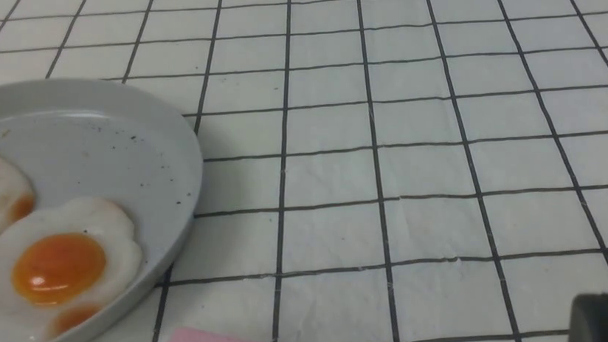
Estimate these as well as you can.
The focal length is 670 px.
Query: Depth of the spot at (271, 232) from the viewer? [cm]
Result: 31.0cm
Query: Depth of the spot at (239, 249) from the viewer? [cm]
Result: 30.5cm
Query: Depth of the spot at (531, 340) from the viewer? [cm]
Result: 25.3cm
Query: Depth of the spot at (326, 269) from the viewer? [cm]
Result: 29.1cm
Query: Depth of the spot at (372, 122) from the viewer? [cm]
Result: 36.3cm
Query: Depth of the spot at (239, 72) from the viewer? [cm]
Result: 41.1cm
